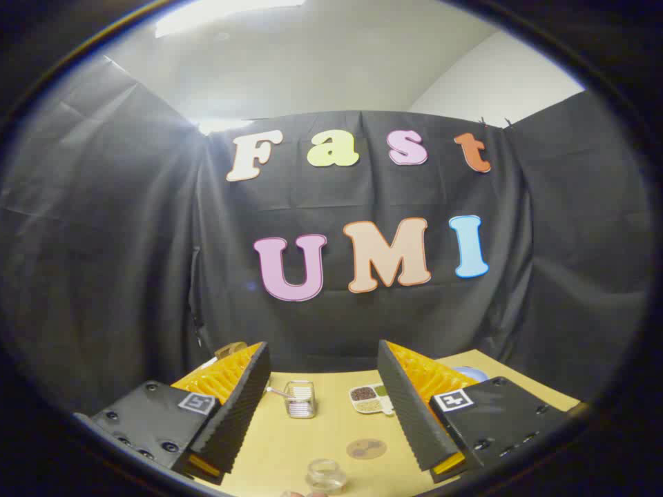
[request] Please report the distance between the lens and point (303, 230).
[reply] Point (303, 230) sits 89.1cm from the camera.
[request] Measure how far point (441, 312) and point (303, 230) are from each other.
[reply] As the crow flies, point (441, 312) to point (303, 230) is 68.1cm.
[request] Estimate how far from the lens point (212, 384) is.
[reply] Relative to the camera, point (212, 384) sits at a depth of 7.8cm.
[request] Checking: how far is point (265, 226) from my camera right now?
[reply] From the viewpoint of this photo, point (265, 226) is 90.3cm away.
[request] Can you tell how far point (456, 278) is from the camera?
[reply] The depth of point (456, 278) is 84.0cm.
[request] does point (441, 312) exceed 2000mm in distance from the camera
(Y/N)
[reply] N
